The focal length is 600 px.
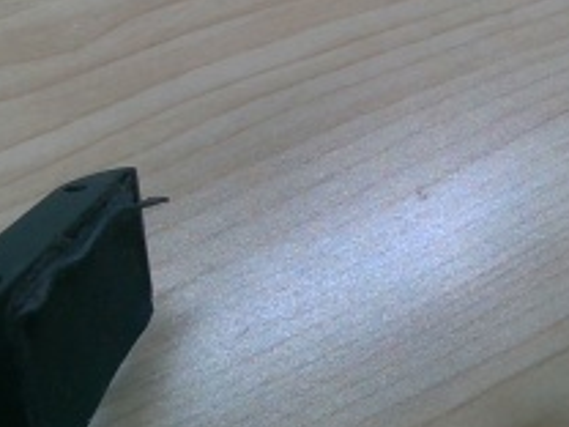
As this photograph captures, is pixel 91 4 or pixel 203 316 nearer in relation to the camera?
pixel 203 316

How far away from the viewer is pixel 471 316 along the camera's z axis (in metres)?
0.12

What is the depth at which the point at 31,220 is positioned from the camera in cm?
8.2

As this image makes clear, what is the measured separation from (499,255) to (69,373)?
0.294ft

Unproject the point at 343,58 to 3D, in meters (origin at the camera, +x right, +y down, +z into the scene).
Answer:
(0.016, -0.040, 0.152)

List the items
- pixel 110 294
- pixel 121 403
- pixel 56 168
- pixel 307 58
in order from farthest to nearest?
pixel 307 58, pixel 56 168, pixel 121 403, pixel 110 294

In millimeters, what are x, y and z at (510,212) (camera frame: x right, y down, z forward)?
(52, 0, 133)

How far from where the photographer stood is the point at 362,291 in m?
0.12

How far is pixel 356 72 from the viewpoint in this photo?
150 millimetres

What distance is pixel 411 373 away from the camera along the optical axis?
0.11 meters

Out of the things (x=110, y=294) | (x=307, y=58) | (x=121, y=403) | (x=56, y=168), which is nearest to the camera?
(x=110, y=294)

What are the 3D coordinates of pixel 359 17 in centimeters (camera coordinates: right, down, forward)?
(2.1, -5.3, 16.0)

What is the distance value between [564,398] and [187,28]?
122 mm

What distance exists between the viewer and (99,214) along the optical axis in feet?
0.28

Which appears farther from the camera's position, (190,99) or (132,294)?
(190,99)

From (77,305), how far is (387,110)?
92 mm

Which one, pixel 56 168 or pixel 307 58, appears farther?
pixel 307 58

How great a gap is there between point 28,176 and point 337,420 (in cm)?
8.0

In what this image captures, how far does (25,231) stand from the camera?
8.0cm

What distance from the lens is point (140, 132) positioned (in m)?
0.14

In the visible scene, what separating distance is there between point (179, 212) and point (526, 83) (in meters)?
0.10

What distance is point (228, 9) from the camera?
158mm
